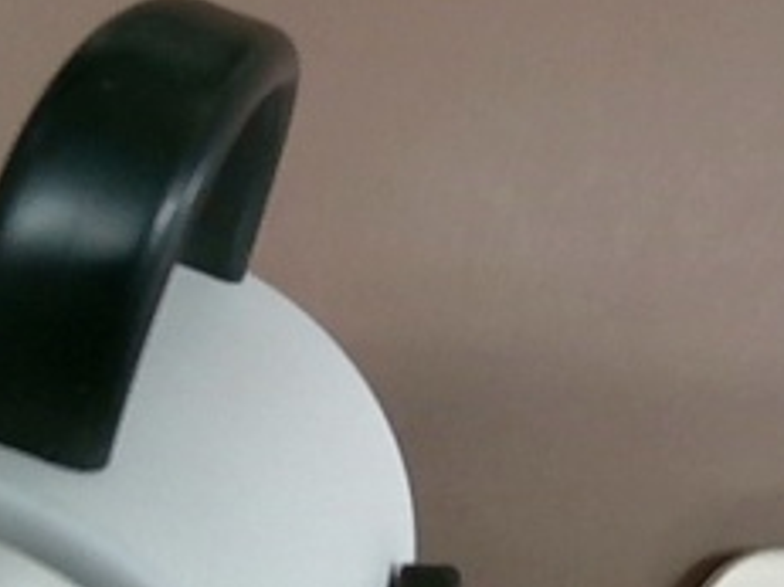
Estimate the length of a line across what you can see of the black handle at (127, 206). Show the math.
Physical size: about 4.1 cm
Opposite edges: (36, 454), (203, 2)
Size in pixels = sqrt((203 - 36)^2 + (454 - 2)^2) = 482 px
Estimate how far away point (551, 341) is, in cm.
47.4
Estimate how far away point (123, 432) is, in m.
0.114
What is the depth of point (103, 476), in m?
0.106
